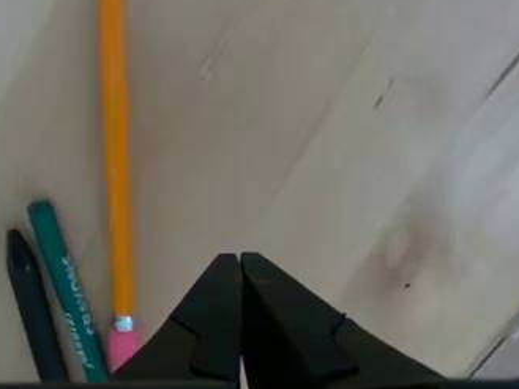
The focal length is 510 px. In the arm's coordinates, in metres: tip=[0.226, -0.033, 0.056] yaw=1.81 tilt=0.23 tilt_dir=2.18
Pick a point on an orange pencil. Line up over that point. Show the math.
Orange pencil: pixel (108, 109)
Where the gripper would land: (173, 196)
Gap right in the picture ≈ -0.021 m
Gap up in the picture ≈ 0.031 m
Picture right, in the arm's axes = (cos(yaw), sin(yaw)) = (cos(1.81), sin(1.81)) = (-0.237, 0.972)
Picture up, in the arm's axes = (-sin(yaw), cos(yaw)) = (-0.972, -0.237)
Move = gap right * picture right + gap up * picture up = -0.021 * (-0.237, 0.972) + 0.031 * (-0.972, -0.237) = (-0.025, -0.028) m
Target = tip + move = (0.226, -0.033) + (-0.025, -0.028) = (0.201, -0.061) m
Distance to move = sqrt((-0.025)^2 + (-0.028)^2) = 0.038 m
Lined up already (within 0.02 m)? 0.038 >= 0.02, so no
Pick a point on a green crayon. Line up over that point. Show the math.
Green crayon: pixel (62, 290)
Where the gripper would land: (173, 196)
Gap right in the picture ≈ -0.039 m
Gap up in the picture ≈ -0.030 m
Picture right, in the arm's axes = (cos(yaw), sin(yaw)) = (cos(1.81), sin(1.81)) = (-0.237, 0.972)
Picture up, in the arm's axes = (-sin(yaw), cos(yaw)) = (-0.972, -0.237)
Move = gap right * picture right + gap up * picture up = -0.039 * (-0.237, 0.972) + (-0.030) * (-0.972, -0.237) = (0.038, -0.031) m
Target = tip + move = (0.226, -0.033) + (0.038, -0.031) = (0.264, -0.064) m
Distance to move = sqrt(0.038^2 + (-0.031)^2) = 0.049 m
Lined up already (within 0.02 m)? 0.049 >= 0.02, so no
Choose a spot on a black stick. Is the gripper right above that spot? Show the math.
Black stick: pixel (32, 322)
Where the gripper would land: (173, 196)
Gap right in the picture ≈ -0.050 m
Gap up in the picture ≈ -0.040 m
Picture right, in the arm's axes = (cos(yaw), sin(yaw)) = (cos(1.81), sin(1.81)) = (-0.237, 0.972)
Picture up, in the arm's axes = (-sin(yaw), cos(yaw)) = (-0.972, -0.237)
Move = gap right * picture right + gap up * picture up = -0.050 * (-0.237, 0.972) + (-0.040) * (-0.972, -0.237) = (0.051, -0.039) m
Target = tip + move = (0.226, -0.033) + (0.051, -0.039) = (0.277, -0.072) m
Distance to move = sqrt(0.051^2 + (-0.039)^2) = 0.064 m
Lined up (within 0.02 m)? 0.064 >= 0.02, so no
